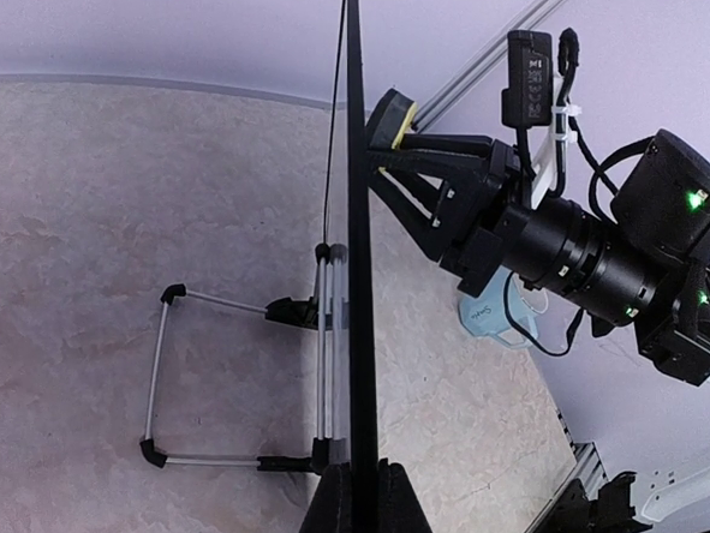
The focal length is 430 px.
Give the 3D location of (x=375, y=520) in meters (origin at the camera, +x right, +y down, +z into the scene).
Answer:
(0.004, 0.051, 0.075)

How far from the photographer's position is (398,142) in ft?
0.80

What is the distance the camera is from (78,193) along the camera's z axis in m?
0.35

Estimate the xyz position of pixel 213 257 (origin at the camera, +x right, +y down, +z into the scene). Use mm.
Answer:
(-142, -9, 409)

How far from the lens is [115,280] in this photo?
336 mm

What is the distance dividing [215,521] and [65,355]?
178 millimetres

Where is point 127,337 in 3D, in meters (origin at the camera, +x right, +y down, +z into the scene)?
(-0.191, 0.060, 0.319)

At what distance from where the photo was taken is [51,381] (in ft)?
0.86

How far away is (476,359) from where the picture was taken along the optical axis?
57.8 cm

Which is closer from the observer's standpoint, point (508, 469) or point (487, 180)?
point (487, 180)

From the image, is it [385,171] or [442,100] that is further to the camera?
[442,100]

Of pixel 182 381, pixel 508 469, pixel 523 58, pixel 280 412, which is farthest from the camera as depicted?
pixel 508 469

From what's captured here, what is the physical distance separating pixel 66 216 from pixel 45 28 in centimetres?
24.5

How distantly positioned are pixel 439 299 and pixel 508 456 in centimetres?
24.6

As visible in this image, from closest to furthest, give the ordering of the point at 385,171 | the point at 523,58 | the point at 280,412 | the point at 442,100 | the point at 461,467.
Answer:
the point at 523,58
the point at 385,171
the point at 280,412
the point at 461,467
the point at 442,100

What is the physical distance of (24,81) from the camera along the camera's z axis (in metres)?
0.35

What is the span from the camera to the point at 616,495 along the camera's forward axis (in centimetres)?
43.5

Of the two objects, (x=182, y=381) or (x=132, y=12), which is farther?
(x=132, y=12)

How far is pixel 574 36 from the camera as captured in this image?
0.595 feet

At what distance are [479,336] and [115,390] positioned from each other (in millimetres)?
483

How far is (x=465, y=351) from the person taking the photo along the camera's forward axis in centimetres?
57.3

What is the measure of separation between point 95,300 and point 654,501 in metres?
0.65

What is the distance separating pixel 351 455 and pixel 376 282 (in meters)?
0.45
